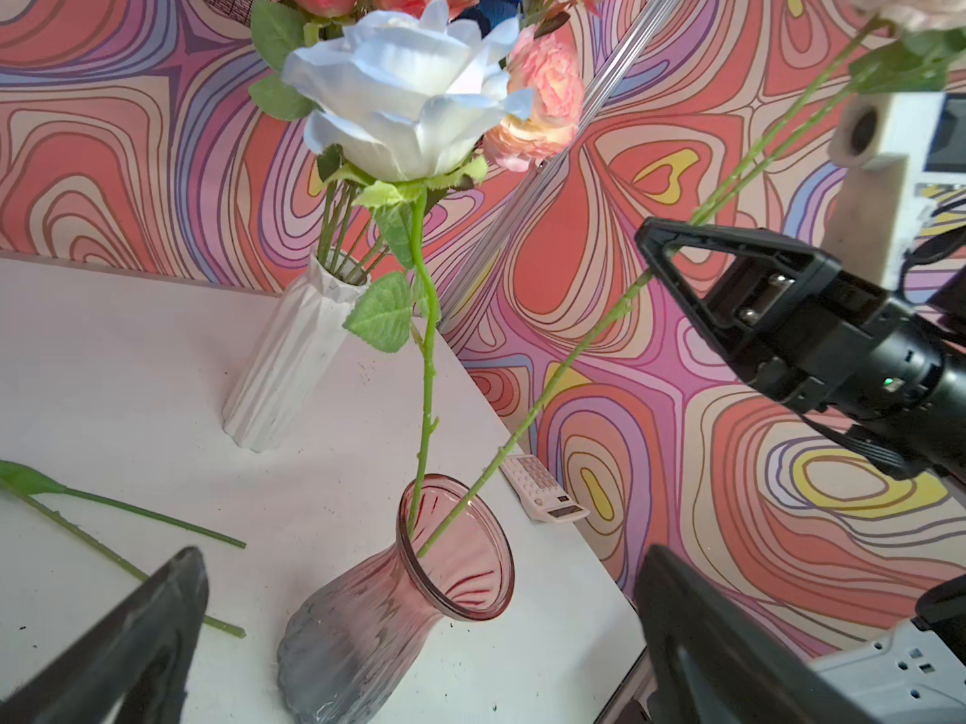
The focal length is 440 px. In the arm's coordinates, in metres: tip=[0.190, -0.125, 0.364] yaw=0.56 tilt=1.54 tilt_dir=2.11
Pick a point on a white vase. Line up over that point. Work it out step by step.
White vase: pixel (301, 337)
Going straight down, the gripper lands: below the image
Offset right in the image ≈ -0.021 m
Offset up in the image ≈ 0.333 m
Image right, in the arm's axes = (cos(yaw), sin(yaw)) = (cos(0.56), sin(0.56)) = (0.847, 0.531)
Image up, in the arm's axes = (-sin(yaw), cos(yaw)) = (-0.531, 0.847)
Move = offset right · image right + offset up · image up = -0.021 · (0.847, 0.531) + 0.333 · (-0.531, 0.847) = (-0.195, 0.271) m
Target = tip + move = (0.190, -0.125) + (-0.195, 0.271) = (-0.005, 0.146) m
Distance to move = √((-0.195)² + 0.271²) = 0.334 m
Lined up already (within 0.02 m)? 0.334 ≥ 0.02, so no
